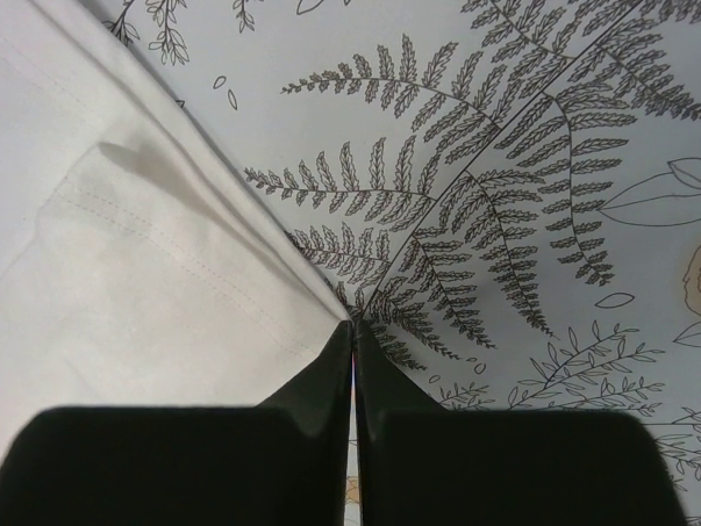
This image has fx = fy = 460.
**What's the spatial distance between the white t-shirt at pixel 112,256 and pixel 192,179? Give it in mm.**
Approx. 48 mm.

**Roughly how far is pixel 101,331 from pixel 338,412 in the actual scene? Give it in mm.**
Approx. 146 mm.

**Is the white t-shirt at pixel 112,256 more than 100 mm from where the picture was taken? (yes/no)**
Yes.

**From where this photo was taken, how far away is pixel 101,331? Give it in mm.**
Approx. 184 mm.

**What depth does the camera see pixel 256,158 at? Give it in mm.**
Approx. 133 mm.

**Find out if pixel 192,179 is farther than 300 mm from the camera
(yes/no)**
No.

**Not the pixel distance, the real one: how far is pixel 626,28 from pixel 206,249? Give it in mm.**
Approx. 127 mm.

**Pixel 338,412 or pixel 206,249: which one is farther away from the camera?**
Pixel 206,249.

